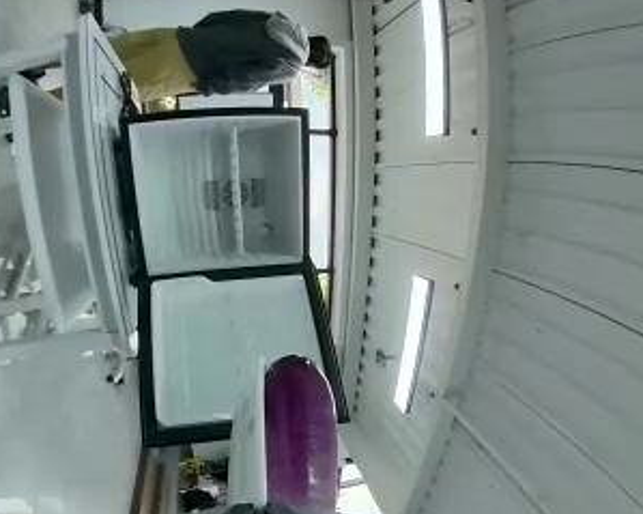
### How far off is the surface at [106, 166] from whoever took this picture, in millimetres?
Roughly 660 millimetres from the viewpoint.

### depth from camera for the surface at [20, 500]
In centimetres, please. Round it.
Looks like 76 centimetres.

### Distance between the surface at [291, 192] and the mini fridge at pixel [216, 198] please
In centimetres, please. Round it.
Straight line: 25 centimetres.

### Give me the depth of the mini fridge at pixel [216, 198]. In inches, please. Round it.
It's about 40 inches away.

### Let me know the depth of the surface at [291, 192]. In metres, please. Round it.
0.93 metres.

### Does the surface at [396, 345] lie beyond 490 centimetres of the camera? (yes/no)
no

